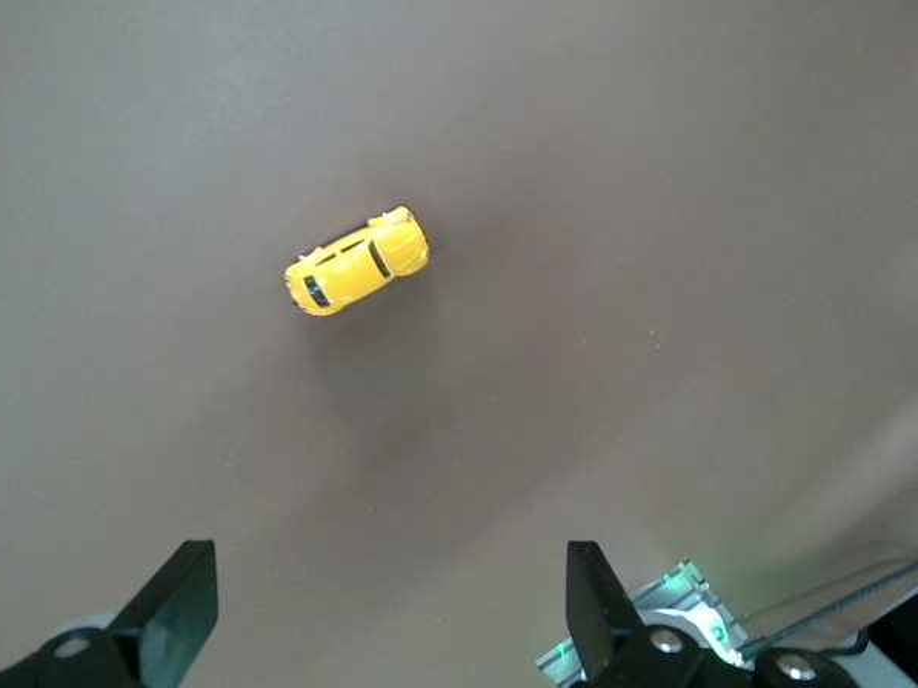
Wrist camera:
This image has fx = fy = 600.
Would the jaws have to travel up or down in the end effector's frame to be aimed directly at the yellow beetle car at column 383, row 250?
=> Move up.
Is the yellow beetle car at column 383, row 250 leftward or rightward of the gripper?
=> Confirmed: left.
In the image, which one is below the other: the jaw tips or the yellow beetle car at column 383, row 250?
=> The jaw tips appear below the yellow beetle car at column 383, row 250 in the image.
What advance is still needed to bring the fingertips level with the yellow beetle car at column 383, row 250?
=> About 27 cm.
